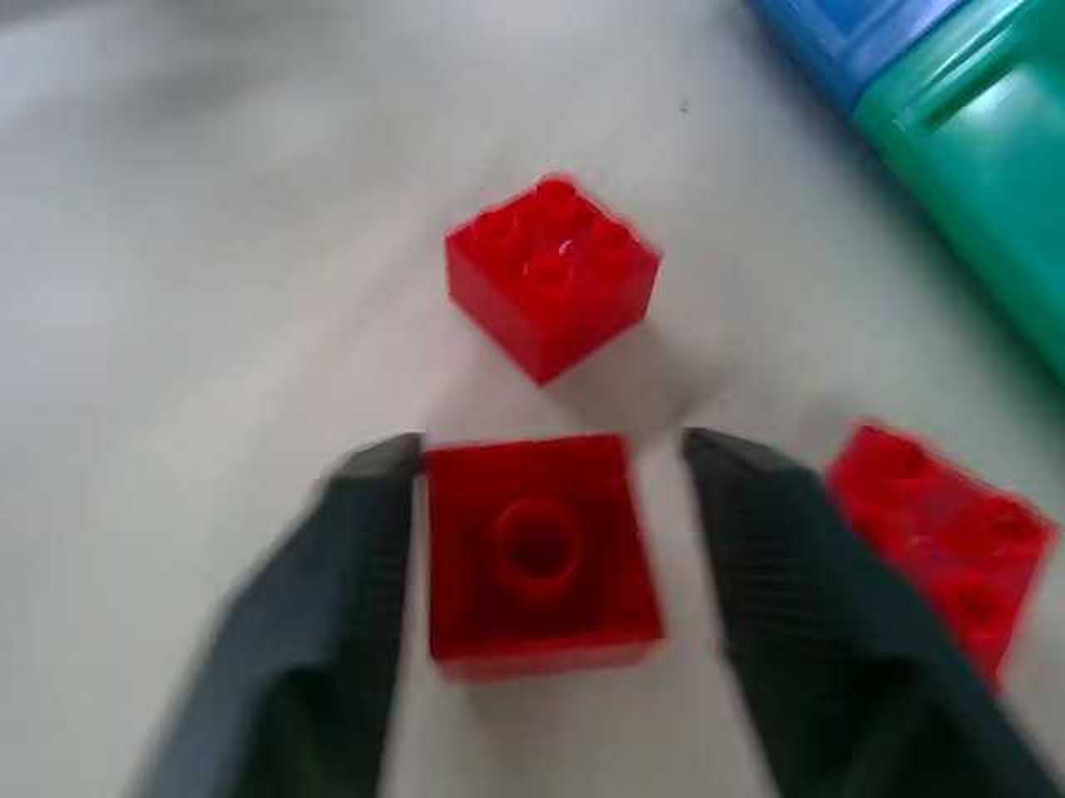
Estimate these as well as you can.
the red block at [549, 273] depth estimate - 0.128 m
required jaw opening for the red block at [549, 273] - 0.038 m
